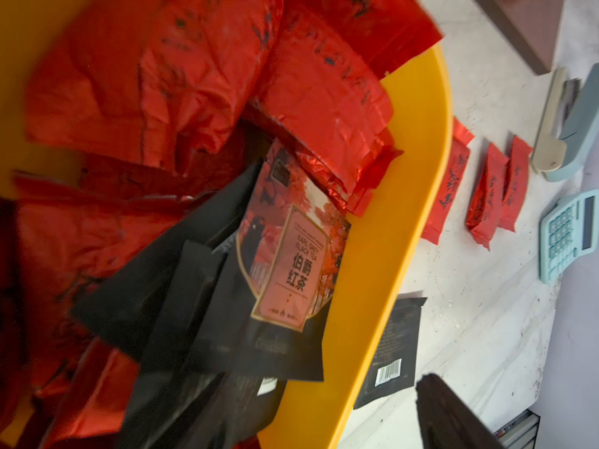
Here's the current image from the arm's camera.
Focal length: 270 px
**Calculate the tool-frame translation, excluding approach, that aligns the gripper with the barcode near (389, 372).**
54 mm to the right, 129 mm down

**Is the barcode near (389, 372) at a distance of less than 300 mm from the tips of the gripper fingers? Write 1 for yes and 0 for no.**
1

